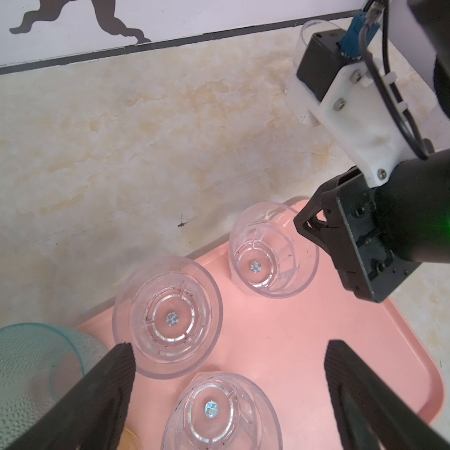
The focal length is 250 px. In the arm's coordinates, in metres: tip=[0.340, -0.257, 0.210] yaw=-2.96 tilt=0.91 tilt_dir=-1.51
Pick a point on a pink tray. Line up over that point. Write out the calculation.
Pink tray: at (277, 333)
Where the gripper would land: (204, 350)
Error right in the picture ≈ 0.091 m
Error up in the picture ≈ 0.013 m
Picture right, in the arm's axes = (cos(yaw), sin(yaw)) = (cos(-2.96), sin(-2.96)) = (-0.984, -0.181)
Picture up, in the arm's axes = (-sin(yaw), cos(yaw)) = (0.181, -0.984)
Move = error right * picture right + error up * picture up = 0.091 * (-0.984, -0.181) + 0.013 * (0.181, -0.984) = (-0.087, -0.029) m
New position = tip + move = (0.340, -0.257) + (-0.087, -0.029) = (0.253, -0.286) m
Length of the move = sqrt((-0.087)^2 + (-0.029)^2) = 0.092 m
Lined up already (within 0.02 m)? 0.092 >= 0.02, so no
